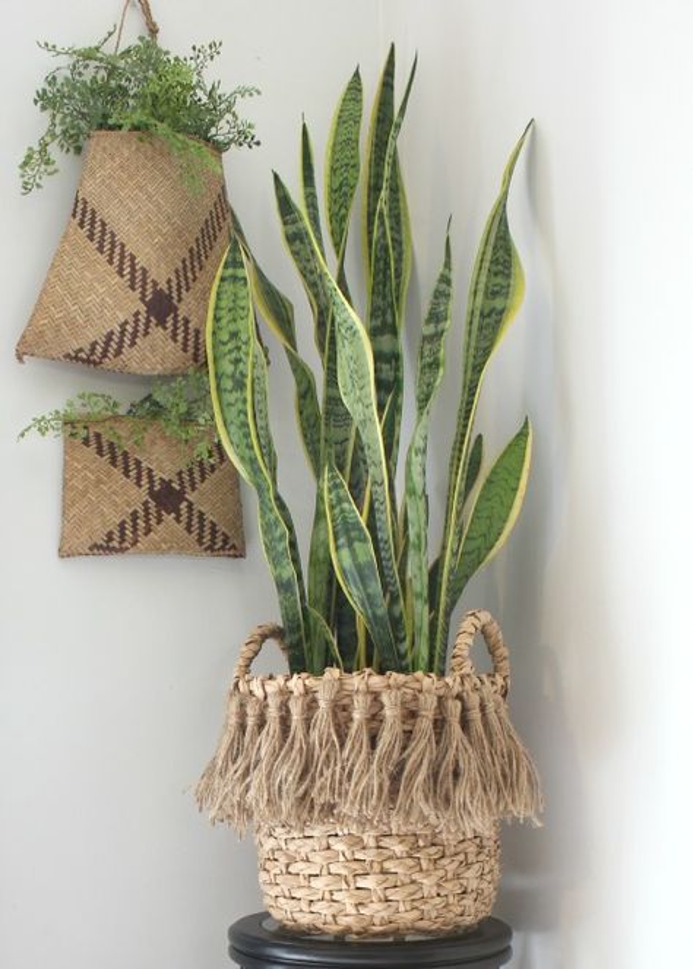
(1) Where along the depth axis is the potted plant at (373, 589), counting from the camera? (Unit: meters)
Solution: approx. 2.106 meters
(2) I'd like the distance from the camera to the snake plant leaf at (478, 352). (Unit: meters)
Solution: approx. 2.229 meters
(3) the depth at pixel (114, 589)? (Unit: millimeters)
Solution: approx. 2417 millimeters
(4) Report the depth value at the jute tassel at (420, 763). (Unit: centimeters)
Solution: approx. 200.0 centimeters
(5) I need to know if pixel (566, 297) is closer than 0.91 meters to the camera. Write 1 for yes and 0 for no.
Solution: 0
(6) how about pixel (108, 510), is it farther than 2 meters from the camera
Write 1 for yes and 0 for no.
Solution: 1
